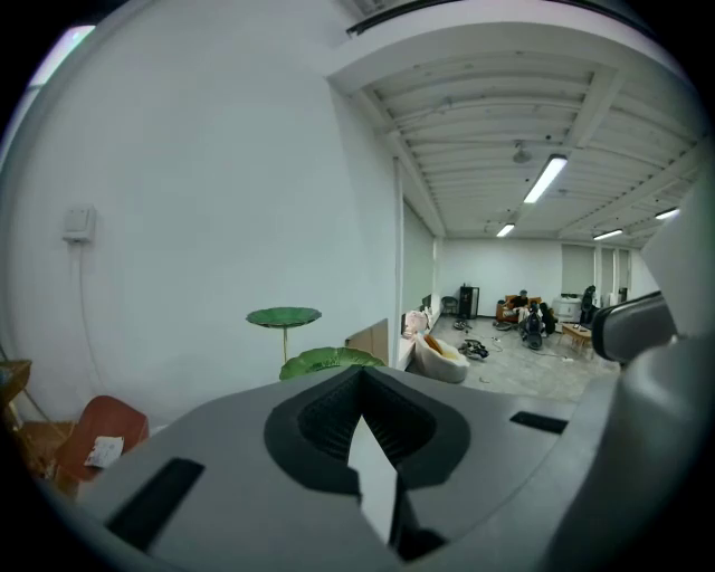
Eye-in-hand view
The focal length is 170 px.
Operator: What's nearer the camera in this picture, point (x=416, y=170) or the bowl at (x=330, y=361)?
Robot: the bowl at (x=330, y=361)
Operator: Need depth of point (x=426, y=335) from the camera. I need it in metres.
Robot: 2.35 m
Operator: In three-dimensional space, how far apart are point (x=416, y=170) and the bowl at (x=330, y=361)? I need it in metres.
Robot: 2.39 m
